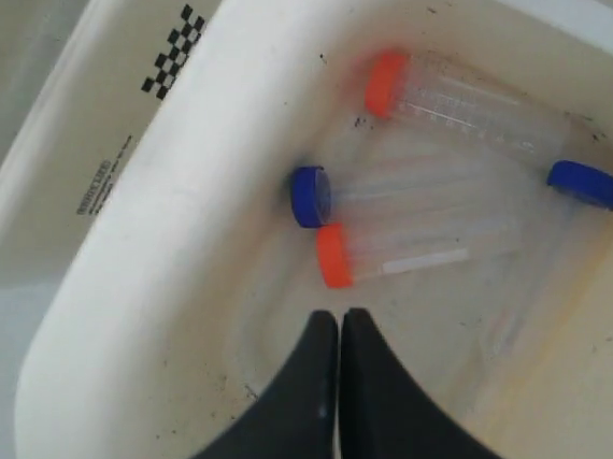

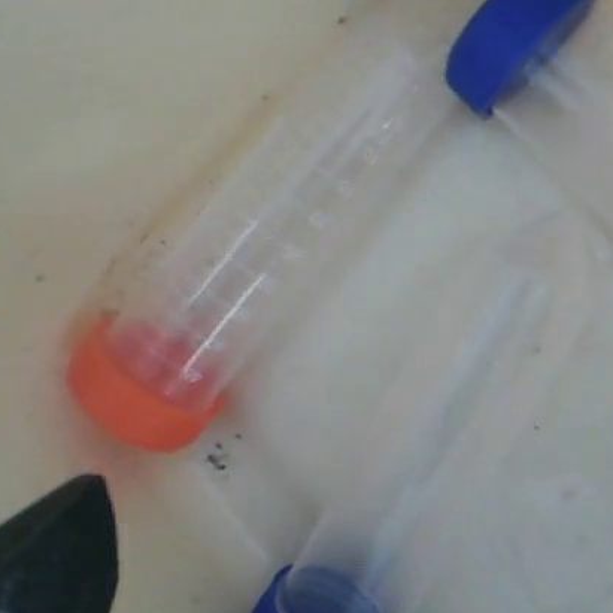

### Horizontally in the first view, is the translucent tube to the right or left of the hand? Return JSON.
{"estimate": "right"}

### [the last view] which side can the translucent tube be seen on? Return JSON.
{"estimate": "left"}

